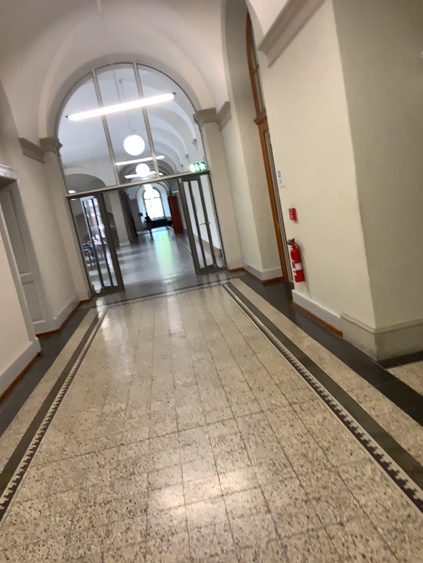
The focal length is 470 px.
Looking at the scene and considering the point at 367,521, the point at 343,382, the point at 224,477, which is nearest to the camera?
the point at 367,521

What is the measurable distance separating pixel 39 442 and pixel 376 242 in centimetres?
298

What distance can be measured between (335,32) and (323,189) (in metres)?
1.29

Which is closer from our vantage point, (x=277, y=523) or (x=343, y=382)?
(x=277, y=523)

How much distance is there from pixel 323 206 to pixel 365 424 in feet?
7.12

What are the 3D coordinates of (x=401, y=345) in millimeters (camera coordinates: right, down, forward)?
(1509, 524, 3752)

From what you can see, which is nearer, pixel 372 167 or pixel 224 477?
pixel 224 477

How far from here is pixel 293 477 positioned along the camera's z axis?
247 centimetres

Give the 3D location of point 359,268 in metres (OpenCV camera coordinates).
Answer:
(1.19, -0.09, 3.79)

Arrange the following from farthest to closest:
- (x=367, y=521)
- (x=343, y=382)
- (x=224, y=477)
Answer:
1. (x=343, y=382)
2. (x=224, y=477)
3. (x=367, y=521)

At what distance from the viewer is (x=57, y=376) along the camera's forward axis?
4859 millimetres

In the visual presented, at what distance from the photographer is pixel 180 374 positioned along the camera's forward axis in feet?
14.1

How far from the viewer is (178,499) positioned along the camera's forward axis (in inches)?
97.3

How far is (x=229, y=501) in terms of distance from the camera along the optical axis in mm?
2371

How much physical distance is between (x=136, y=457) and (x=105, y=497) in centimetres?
39

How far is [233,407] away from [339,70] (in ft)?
8.50

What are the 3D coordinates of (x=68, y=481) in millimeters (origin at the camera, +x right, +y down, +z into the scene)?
(-874, 1227, 2846)

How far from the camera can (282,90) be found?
193 inches

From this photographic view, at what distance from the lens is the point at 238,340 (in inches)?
196

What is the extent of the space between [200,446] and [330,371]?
1303mm

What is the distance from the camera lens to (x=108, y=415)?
369 cm

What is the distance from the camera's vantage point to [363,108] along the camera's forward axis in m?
3.51
